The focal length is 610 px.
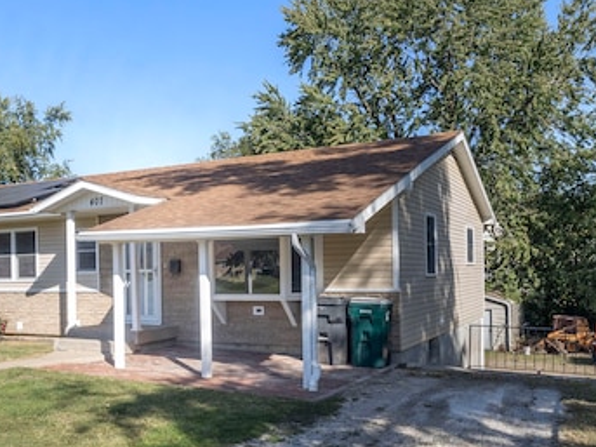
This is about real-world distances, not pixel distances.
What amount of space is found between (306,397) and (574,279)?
56.9 ft

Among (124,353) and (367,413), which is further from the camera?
(124,353)

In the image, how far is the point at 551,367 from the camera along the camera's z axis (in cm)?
1688

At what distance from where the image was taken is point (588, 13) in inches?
1073

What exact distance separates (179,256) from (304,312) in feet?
16.9

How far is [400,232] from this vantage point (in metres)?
10.9

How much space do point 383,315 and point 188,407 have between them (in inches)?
165

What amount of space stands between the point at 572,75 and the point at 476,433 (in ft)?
78.7

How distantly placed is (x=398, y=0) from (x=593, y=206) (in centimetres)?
1225

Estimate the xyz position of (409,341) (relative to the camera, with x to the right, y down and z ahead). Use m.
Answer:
(1.99, 2.15, 11.06)

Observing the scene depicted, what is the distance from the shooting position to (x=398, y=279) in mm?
10587

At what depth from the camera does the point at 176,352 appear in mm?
11705

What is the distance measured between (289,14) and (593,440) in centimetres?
2668

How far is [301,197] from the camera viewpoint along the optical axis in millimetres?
9947

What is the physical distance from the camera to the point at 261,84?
28.7 meters

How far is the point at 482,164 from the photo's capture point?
25.3 m

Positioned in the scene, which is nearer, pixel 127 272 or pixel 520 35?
pixel 127 272

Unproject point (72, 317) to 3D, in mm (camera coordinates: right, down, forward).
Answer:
(-4876, 2027, 12777)

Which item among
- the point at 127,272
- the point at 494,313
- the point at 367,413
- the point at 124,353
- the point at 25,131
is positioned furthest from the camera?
the point at 25,131

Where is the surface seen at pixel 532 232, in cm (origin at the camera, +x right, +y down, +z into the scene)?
(886, 40, 2399)

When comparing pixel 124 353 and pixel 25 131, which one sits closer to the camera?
pixel 124 353

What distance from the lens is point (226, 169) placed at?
14.6 meters

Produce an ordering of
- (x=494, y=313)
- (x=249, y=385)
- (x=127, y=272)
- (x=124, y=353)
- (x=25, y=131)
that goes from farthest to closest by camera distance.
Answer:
(x=25, y=131)
(x=494, y=313)
(x=127, y=272)
(x=124, y=353)
(x=249, y=385)
